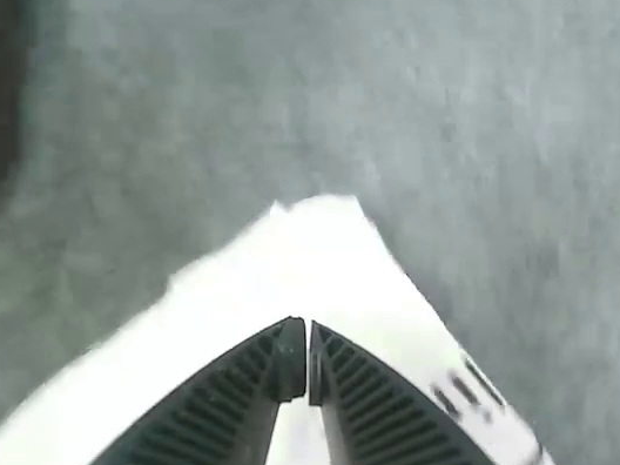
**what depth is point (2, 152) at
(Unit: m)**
0.145 meters or so.

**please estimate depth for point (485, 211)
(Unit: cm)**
Somewhere near 17.8 centimeters.

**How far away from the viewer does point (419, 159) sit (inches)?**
Point (419, 159) sits about 6.8 inches away.

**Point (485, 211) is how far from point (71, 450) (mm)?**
Approximately 145 millimeters.

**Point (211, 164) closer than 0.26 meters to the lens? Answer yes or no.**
yes

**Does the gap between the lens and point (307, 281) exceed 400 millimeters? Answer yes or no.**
no

